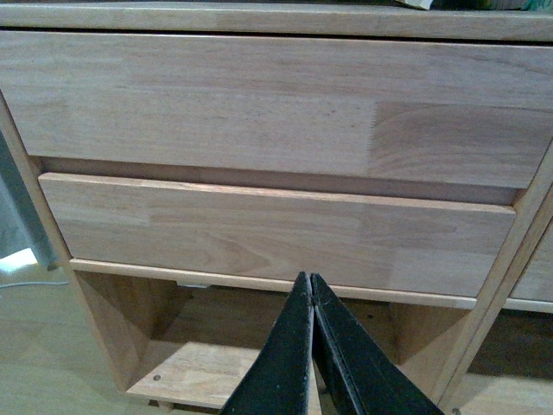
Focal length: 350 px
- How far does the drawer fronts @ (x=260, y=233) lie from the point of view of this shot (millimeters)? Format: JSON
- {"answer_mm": 409}
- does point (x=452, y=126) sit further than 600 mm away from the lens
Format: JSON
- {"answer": false}
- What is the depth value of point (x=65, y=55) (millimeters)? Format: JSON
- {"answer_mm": 317}
